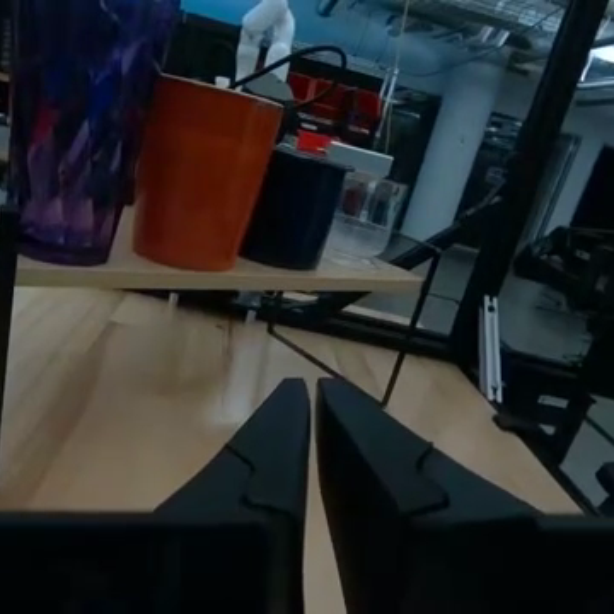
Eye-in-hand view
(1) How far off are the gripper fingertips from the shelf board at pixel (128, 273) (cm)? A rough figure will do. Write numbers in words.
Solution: twenty-six centimetres
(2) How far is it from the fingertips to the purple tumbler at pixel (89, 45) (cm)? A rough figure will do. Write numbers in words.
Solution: twenty-five centimetres
